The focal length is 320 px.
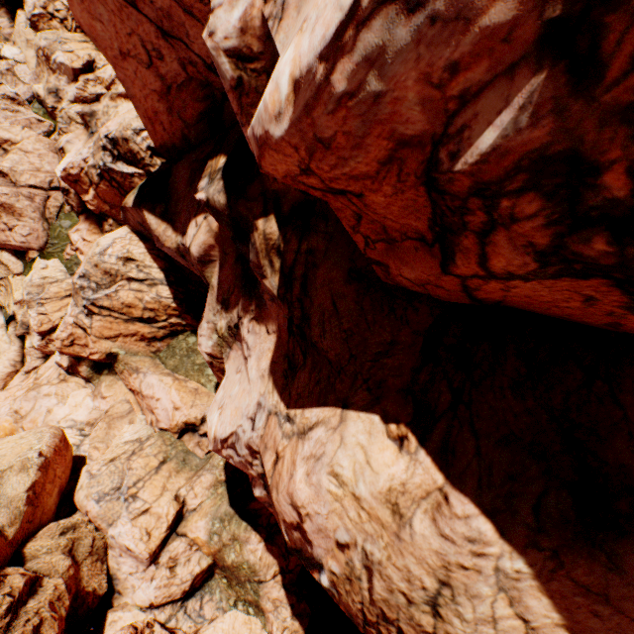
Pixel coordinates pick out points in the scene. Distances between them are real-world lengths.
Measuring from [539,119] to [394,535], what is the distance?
860 centimetres

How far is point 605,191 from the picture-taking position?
12.7ft

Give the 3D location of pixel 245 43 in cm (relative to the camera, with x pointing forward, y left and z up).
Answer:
(948, 215, 820)

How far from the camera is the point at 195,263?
776 inches

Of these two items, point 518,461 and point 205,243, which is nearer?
point 518,461

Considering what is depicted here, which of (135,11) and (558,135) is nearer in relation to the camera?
(558,135)

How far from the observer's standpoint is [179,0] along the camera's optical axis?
14.4 m

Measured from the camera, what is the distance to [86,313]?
2641cm

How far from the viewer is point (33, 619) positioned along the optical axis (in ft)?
47.2

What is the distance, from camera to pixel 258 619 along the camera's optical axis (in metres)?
21.4

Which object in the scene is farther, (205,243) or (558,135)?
(205,243)

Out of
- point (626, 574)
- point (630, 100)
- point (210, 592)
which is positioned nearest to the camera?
point (630, 100)

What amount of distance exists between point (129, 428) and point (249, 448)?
18.0 meters

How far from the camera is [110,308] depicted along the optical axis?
26.5 meters

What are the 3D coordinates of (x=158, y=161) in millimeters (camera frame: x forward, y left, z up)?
(27516, 13801, 13457)

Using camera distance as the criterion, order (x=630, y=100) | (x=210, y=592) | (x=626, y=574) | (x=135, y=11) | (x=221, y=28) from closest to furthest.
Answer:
(x=630, y=100) < (x=626, y=574) < (x=221, y=28) < (x=135, y=11) < (x=210, y=592)

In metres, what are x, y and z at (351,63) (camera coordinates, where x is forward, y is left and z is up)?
(4.84, -0.52, 3.86)

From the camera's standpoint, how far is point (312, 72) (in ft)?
17.6

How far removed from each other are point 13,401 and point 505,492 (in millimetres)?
37707

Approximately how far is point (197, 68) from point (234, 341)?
16.1 m

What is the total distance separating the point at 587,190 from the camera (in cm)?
403

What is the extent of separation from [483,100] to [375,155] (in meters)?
1.94

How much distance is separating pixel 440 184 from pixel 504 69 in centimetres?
158
